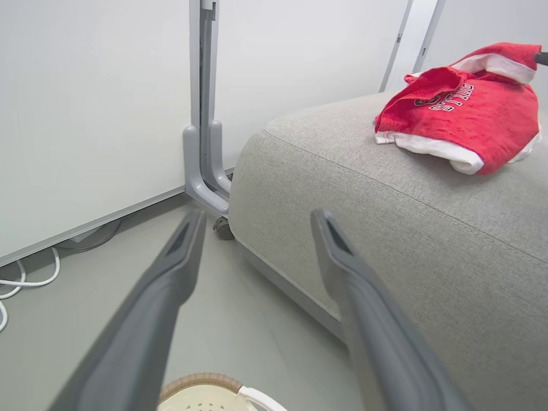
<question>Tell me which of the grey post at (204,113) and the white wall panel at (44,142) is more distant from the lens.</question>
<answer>The grey post is further away.</answer>
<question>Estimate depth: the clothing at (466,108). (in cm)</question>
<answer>Roughly 32.0 cm from the viewpoint.</answer>
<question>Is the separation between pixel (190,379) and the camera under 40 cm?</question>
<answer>yes</answer>
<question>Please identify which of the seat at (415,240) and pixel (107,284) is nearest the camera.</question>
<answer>The nearer one is the seat at (415,240).</answer>
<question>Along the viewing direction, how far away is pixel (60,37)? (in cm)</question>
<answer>The depth is 39.9 cm.</answer>
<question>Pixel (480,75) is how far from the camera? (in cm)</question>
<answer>Roughly 35.7 cm.</answer>
